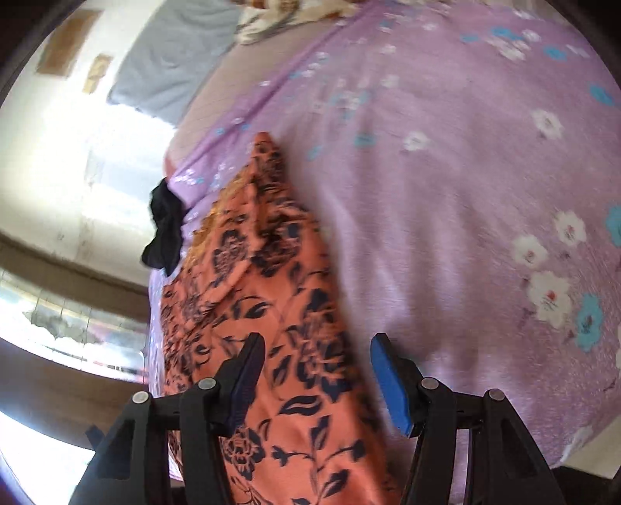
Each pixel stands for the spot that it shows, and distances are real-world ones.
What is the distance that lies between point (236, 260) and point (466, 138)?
0.836 feet

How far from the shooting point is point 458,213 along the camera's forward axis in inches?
4.38

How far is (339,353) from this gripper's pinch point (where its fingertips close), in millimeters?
17

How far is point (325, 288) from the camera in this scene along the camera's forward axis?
6.17 inches

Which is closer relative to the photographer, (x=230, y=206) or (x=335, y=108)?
(x=335, y=108)

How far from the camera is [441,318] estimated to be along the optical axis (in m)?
0.103

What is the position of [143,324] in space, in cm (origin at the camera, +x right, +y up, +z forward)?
(-96.2, -29.2, 106.8)

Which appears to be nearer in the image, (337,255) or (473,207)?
(473,207)

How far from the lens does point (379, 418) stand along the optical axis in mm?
106

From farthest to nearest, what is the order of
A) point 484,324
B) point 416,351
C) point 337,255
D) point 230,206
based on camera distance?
point 230,206 → point 337,255 → point 416,351 → point 484,324

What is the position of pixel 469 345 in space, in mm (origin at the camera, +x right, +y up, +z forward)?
(71, -33, 89)

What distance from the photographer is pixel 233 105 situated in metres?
0.457

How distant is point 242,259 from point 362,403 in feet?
0.629

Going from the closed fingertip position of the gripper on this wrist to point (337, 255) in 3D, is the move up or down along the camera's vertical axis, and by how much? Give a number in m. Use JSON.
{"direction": "up", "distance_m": 0.049}

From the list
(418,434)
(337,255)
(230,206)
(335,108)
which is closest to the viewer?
(418,434)

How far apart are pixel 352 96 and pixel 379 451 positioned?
1.081ft

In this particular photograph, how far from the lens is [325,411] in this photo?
127 mm

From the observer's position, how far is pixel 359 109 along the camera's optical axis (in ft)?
0.686

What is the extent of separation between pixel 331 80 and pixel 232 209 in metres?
0.252

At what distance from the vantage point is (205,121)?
49.6cm

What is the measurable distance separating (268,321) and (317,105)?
29.6cm

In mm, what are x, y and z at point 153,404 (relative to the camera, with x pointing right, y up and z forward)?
(-58, -47, 62)

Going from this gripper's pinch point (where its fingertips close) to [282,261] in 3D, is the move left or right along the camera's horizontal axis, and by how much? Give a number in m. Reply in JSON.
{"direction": "left", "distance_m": 0.028}

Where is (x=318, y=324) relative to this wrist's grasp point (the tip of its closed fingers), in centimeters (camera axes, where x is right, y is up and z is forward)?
(0.1, 0.4, 1.9)

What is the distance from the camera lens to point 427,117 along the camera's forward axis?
0.142 m

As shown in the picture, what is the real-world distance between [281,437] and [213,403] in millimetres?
114

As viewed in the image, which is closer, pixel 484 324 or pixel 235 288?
pixel 484 324
